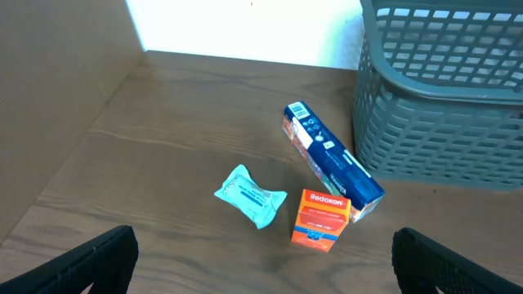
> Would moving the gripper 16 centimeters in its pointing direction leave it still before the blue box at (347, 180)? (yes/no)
yes
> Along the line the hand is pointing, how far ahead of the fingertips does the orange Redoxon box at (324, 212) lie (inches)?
~8.5 inches
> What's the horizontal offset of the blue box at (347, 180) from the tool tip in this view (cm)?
15.0 centimeters to the right
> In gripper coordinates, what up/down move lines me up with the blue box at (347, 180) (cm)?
18.9 centimeters down
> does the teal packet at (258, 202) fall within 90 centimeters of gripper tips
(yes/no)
yes
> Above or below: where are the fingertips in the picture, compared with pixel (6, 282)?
above
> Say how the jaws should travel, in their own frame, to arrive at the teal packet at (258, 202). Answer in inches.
0.3 inches to the left; 9.2 inches down; 12.6 inches forward
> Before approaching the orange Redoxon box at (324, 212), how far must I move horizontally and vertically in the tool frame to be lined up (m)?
0.083 meters to the right; 0.168 meters down
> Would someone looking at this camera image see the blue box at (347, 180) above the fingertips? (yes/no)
yes
